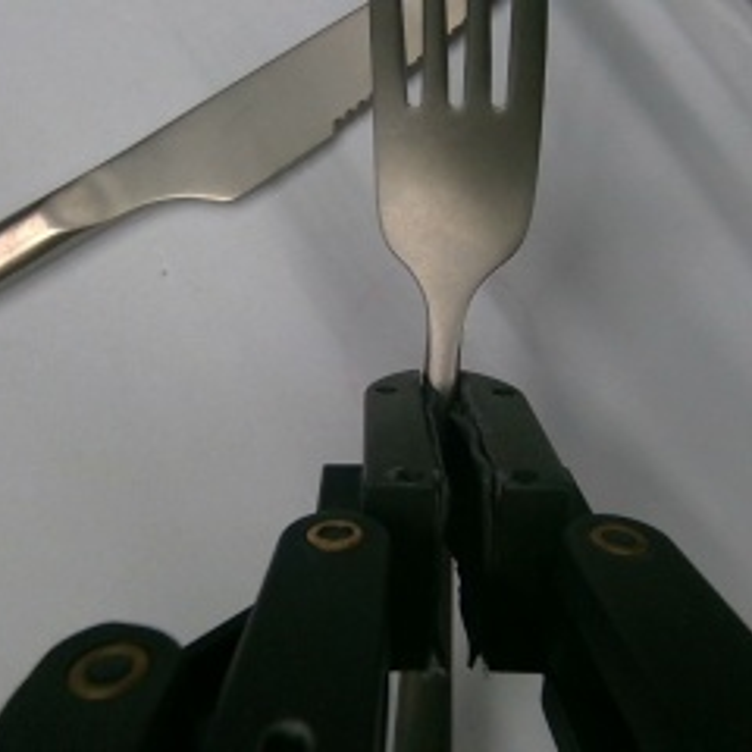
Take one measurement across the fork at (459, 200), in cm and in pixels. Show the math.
Actual size ≈ 1.9 cm
Opposite edges: (380, 200), (531, 200)
Size in pixels = 531 - 380 = 151 px
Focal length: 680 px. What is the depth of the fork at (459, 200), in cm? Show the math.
Depth = focal length × actual size / size in pixels = 680 × 1.9 / 151 = 8.6 cm
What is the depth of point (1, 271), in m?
0.140
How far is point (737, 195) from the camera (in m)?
0.138
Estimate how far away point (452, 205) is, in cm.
8.8
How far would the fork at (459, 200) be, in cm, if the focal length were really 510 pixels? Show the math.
Depth = focal length × actual size / size in pixels = 510 × 1.9 / 151 = 6.4 cm
